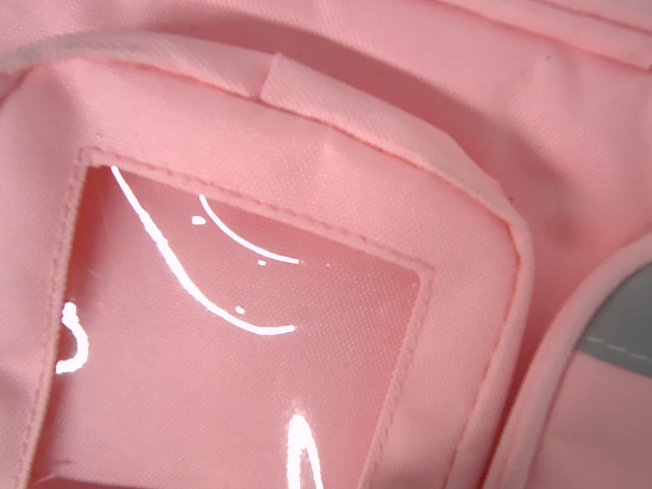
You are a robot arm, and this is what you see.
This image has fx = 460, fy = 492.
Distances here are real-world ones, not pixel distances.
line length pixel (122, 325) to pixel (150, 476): 3 centimeters
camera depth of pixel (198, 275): 11 centimeters
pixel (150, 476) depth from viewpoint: 11 centimeters
